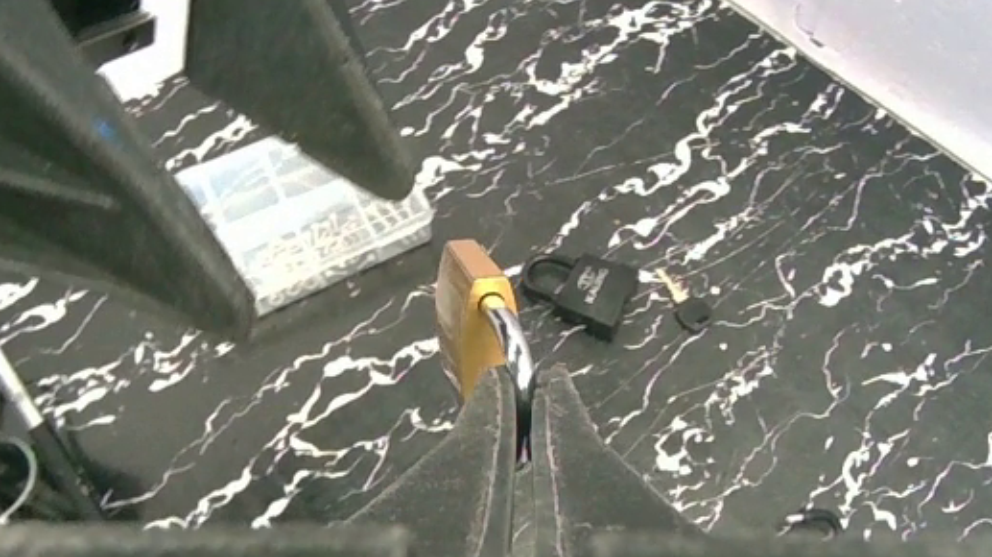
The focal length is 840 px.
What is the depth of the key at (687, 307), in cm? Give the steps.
Real size ≈ 4.8 cm
Opposite edges: (662, 282), (705, 326)
Size in the image = √((705 - 662)² + (326 - 282)²) = 62 px
Distance = focal length · real size / size in the image = 840 · 4.8 / 62 = 65.0 cm
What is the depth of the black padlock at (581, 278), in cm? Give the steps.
Real size ≈ 5.3 cm
Opposite edges: (562, 317), (592, 256)
Size in the image = √((592 - 562)² + (317 - 256)²) = 68 px
Distance = focal length · real size / size in the image = 840 · 5.3 / 68 = 65.5 cm
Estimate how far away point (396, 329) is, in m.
0.644
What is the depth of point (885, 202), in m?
0.704
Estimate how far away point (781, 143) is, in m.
0.737
